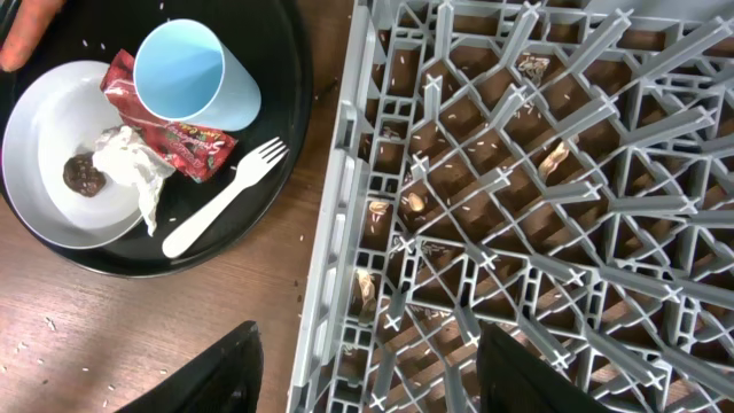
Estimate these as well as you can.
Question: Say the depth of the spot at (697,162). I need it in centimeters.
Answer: 28.6 centimeters

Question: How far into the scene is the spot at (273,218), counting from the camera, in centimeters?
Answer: 35.7 centimeters

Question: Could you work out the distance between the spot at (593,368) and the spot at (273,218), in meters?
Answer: 0.302 meters

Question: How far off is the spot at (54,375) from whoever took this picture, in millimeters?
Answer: 393 millimeters

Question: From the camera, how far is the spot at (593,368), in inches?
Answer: 11.7 inches

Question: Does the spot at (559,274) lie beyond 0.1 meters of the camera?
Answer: yes

